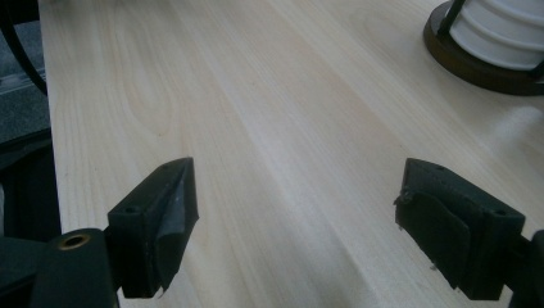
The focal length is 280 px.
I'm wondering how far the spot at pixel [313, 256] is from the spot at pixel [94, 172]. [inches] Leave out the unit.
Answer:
5.1
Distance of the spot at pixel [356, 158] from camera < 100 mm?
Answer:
No.
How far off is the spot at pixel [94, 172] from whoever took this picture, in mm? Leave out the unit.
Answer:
158
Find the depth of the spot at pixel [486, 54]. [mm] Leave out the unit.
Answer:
187
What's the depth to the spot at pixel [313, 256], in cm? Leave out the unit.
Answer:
13.2
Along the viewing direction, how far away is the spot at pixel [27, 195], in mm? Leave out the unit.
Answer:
257
